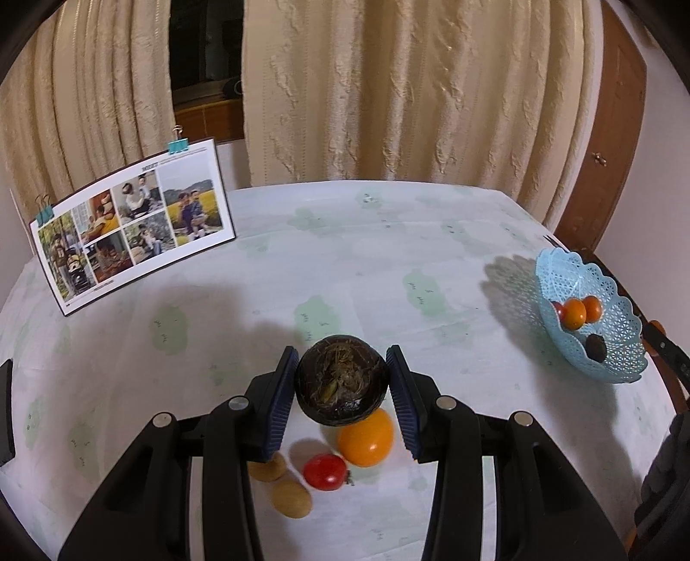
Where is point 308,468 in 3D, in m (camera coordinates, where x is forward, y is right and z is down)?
(0.137, -0.021, 0.116)

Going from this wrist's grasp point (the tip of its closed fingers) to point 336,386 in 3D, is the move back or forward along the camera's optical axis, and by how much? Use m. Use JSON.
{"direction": "back", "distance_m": 0.030}

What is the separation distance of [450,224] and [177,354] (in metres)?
0.412

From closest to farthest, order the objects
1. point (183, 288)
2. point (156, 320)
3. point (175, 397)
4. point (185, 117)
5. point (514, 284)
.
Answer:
point (175, 397), point (156, 320), point (183, 288), point (514, 284), point (185, 117)

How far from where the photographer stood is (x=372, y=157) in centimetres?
63.1

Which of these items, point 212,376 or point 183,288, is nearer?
point 212,376

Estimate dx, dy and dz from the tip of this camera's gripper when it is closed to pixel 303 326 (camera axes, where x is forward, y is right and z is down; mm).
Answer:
(113, -36, 4)

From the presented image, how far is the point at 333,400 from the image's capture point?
0.099 meters

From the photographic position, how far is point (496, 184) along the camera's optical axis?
770mm

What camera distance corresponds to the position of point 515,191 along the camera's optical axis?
76.4 centimetres

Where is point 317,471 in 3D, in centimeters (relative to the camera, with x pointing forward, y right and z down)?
(13.4, -1.6, 11.5)

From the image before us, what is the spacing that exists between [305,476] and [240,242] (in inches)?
11.33

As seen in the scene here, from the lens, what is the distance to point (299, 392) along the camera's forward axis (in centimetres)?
10.8

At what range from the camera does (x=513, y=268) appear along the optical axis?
12.95 inches

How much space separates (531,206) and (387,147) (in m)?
0.659

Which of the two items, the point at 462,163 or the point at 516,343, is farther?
the point at 462,163

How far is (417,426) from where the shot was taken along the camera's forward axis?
0.070m

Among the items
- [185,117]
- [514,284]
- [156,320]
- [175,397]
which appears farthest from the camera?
[185,117]

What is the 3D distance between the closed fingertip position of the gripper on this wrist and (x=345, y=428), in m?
0.063

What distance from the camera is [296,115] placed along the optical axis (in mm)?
522

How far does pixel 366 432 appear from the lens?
147mm

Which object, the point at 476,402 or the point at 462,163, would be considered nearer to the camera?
the point at 476,402

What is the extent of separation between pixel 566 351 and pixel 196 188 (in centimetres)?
46.2

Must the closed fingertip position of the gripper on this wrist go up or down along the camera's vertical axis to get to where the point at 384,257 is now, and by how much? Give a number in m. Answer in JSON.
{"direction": "up", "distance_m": 0.069}

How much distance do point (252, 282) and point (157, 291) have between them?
123mm

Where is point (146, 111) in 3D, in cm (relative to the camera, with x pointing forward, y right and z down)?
(35.3, -41.6, -36.6)

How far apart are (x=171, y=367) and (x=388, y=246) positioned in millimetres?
287
